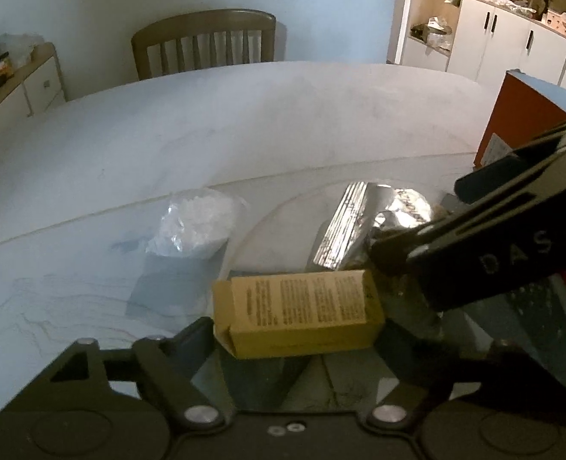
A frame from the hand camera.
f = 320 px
What distance is the spot at pixel column 490, row 70 from the camera at? -> roughly 171.4 centimeters
Quick one: the spot at pixel column 360, row 229 nearer the lens than the spot at pixel column 371, row 301? -> no
Is the spot at pixel column 277, row 272 nearer to the point the photo was taken from than the spot at pixel column 123, row 61? -> yes
